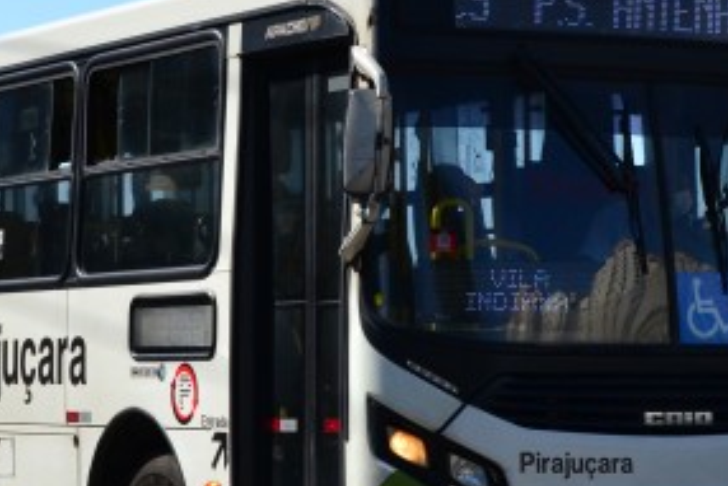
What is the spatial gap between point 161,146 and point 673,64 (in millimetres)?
2552

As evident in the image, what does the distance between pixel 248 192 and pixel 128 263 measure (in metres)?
1.19

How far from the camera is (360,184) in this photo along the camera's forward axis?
10.2m

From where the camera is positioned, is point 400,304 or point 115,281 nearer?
point 400,304

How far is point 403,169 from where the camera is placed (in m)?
10.5

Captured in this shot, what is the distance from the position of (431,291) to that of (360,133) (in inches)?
29.1

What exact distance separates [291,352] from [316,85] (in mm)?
1169

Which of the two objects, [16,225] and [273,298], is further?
[16,225]

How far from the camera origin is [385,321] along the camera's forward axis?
34.2ft

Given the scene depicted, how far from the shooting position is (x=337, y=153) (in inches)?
432

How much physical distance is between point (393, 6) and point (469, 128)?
599 mm

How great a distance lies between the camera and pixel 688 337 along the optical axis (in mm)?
10727

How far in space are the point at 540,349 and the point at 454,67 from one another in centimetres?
123

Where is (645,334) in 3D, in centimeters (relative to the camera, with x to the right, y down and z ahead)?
(116, 38, 1065)

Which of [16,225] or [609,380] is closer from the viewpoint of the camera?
[609,380]

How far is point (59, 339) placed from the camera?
42.6 ft

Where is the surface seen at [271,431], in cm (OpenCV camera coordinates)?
(-41, 83, 1122)

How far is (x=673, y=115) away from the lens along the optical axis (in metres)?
11.0

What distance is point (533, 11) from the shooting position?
10898mm

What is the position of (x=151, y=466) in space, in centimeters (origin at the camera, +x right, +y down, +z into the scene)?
(-100, 106, 1204)

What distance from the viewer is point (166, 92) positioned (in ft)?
40.0
